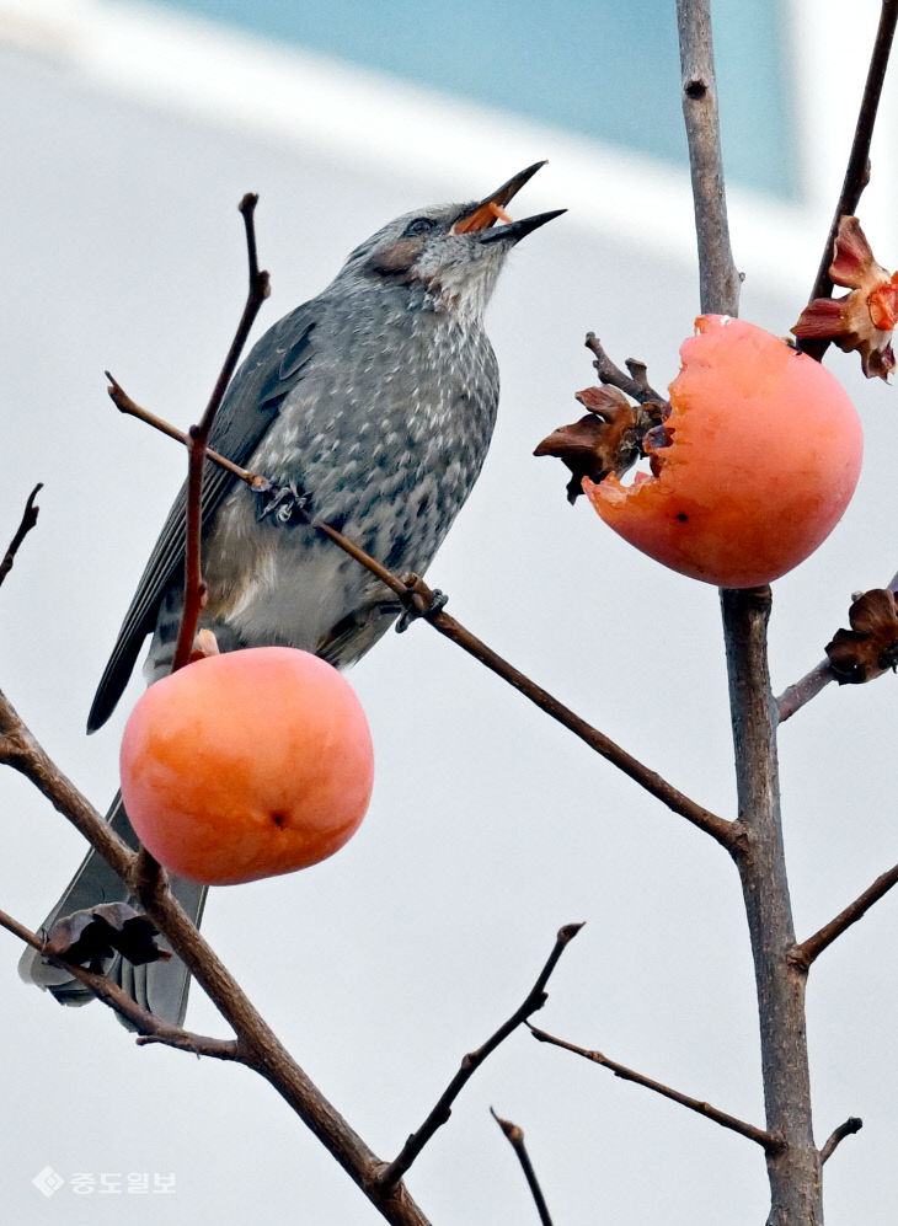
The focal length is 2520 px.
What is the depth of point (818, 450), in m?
0.40
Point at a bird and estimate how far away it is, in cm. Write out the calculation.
Pixel: (358, 475)
Opposite edges: (57, 997), (530, 167)
Span in pixels = sqrt((530 - 57)**2 + (997 - 167)**2) = 955 px
Actual span ~ 26.5 cm
Distance from the camera = focal length * actual span / span in pixels = 2520 * 26.5 / 955 = 69.9 cm
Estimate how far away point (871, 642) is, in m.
0.41
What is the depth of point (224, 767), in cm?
37.2
